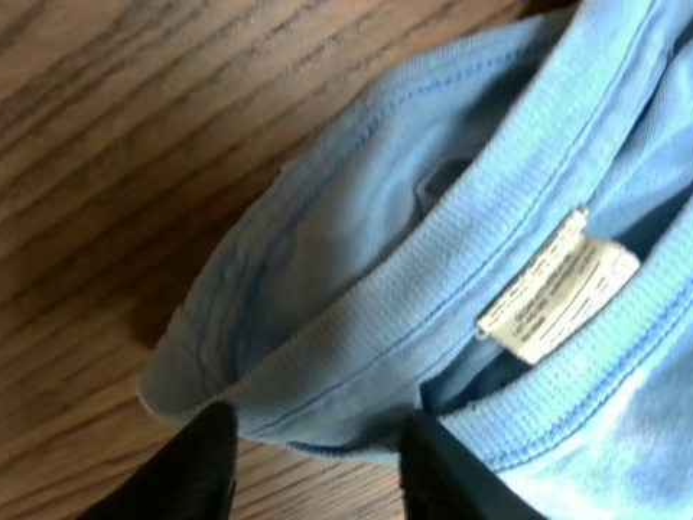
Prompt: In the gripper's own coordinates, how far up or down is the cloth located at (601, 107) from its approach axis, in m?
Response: up: 0.059 m

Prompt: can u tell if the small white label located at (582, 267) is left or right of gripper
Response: right

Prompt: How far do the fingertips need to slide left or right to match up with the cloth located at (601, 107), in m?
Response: right: 0.056 m

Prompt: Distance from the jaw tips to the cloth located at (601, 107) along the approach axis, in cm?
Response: around 2.5 cm

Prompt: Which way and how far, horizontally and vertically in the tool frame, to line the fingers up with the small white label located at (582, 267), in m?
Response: right: 0.052 m, up: 0.030 m

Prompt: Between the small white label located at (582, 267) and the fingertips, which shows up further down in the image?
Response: the fingertips

